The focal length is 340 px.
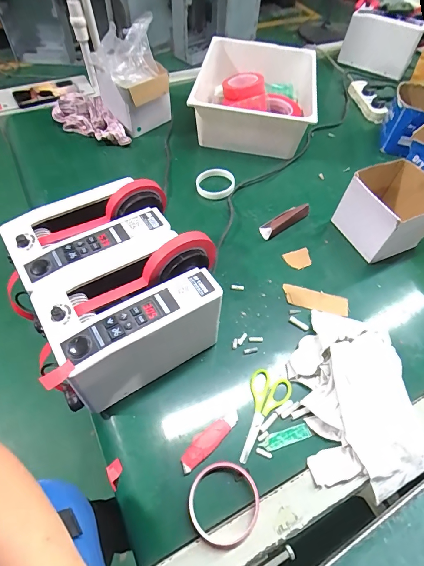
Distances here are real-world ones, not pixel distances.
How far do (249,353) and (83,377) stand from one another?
0.26 m

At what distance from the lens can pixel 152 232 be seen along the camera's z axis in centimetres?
48.5

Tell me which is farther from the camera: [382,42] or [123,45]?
[382,42]

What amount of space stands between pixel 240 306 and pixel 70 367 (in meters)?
0.30

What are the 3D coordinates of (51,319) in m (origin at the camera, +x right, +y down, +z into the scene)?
(-0.190, 0.043, 0.403)

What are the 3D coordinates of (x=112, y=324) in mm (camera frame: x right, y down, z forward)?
(-116, 48, 395)

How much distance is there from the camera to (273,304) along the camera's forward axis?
1.965 feet

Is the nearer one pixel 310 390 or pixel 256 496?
pixel 256 496

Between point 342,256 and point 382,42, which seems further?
point 382,42

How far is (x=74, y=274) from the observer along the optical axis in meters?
0.44

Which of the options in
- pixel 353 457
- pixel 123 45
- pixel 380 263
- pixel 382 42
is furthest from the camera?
pixel 382 42

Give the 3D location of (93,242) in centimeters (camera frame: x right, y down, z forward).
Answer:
(-16.1, -5.5, 46.2)

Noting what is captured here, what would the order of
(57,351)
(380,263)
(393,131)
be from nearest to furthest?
(57,351)
(380,263)
(393,131)

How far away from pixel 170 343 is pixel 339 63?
3.906ft

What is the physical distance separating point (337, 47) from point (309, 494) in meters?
1.40

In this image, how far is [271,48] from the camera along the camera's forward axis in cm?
105.5

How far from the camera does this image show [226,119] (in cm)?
78.0

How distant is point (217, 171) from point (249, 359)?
0.43 meters

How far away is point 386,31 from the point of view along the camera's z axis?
1047 millimetres

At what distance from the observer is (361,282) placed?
0.63 metres

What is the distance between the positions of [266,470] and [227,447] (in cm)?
5.7

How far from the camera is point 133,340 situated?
0.39 meters

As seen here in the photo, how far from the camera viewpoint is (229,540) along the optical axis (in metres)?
0.39
